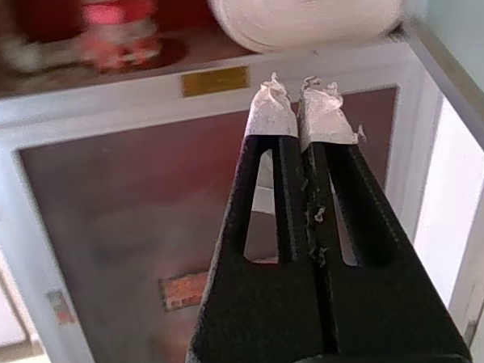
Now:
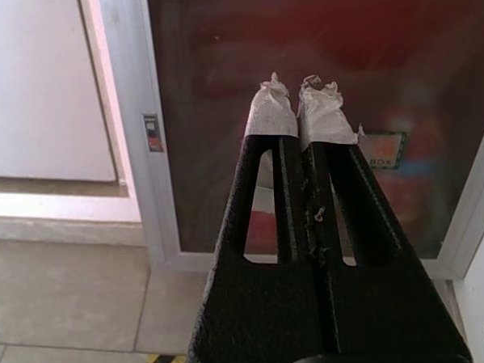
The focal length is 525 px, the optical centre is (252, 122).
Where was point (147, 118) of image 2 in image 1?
[51, 295]
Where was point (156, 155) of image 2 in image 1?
[67, 327]
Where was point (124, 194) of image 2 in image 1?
[39, 352]
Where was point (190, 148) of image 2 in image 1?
[102, 310]
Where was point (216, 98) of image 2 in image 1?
[120, 260]
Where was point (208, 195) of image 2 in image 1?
[131, 347]
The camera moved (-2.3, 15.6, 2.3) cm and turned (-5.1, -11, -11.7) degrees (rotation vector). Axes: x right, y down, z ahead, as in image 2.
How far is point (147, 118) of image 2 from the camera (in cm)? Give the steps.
Match in image 1: (51, 295)
Lens distortion: small
Corrected for the turn = (51, 295) rotated by (5.1, 11, 11.7) degrees = (139, 206)
Parallax in y = 206 - 118 = 88 px
Pixels from centre = 206 - 122 = 84 px
Depth = (focal length * move down - pixels from centre * move ahead) / parallax = (525 * 15.6 - 84 * 2.3) / 88 = (8190 - 193.2) / 88 = 7996.8 / 88 = 90.9 cm
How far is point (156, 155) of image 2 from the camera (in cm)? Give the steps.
Match in image 1: (67, 327)
Lens distortion: small
Corrected for the turn = (67, 327) rotated by (5.1, 11, 11.7) degrees = (147, 238)
Parallax in y = 238 - 155 = 83 px
Pixels from centre = 238 - 122 = 116 px
Depth = (focal length * move down - pixels from centre * move ahead) / parallax = (525 * 15.6 - 116 * 2.3) / 83 = (8190 - 266.8) / 83 = 7923.2 / 83 = 95.5 cm
